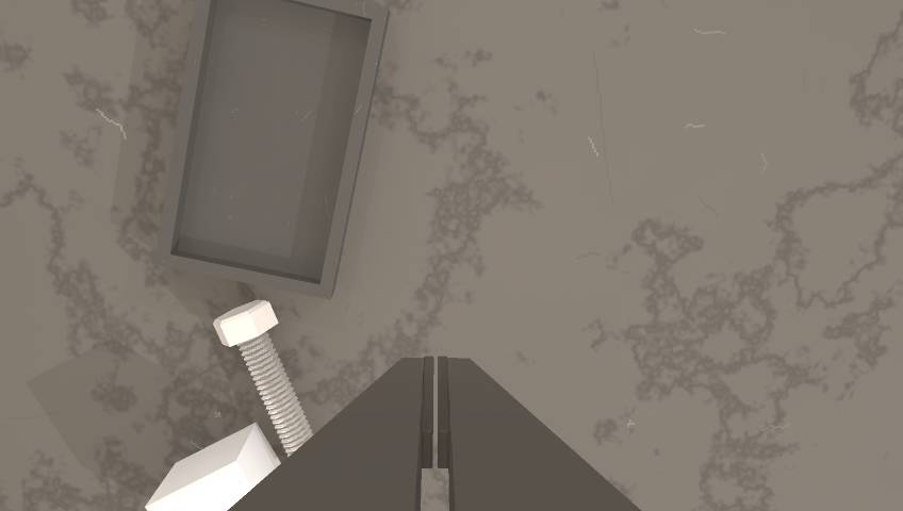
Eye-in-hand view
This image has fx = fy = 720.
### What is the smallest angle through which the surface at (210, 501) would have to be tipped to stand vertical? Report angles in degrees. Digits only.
90

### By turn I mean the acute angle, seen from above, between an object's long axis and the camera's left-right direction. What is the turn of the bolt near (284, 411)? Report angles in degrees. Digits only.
69

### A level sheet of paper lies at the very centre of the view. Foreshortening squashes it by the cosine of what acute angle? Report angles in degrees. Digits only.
11

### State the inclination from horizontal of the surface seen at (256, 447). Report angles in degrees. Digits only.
90

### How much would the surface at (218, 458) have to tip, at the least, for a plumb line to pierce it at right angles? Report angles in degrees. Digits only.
90

